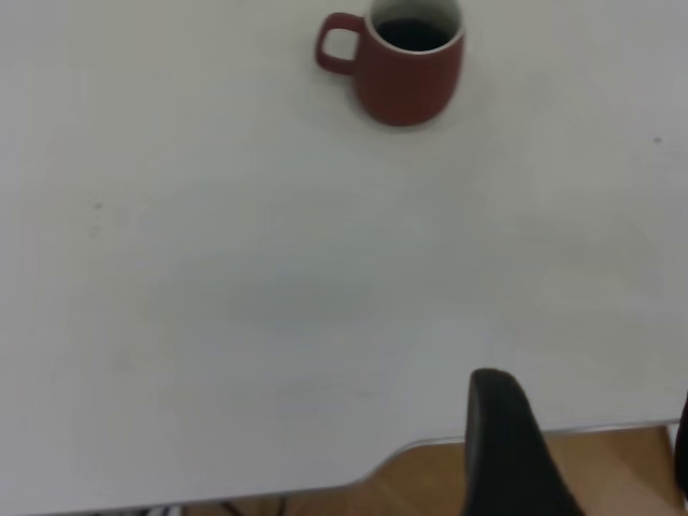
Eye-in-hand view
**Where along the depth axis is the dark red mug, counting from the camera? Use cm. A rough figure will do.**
54 centimeters

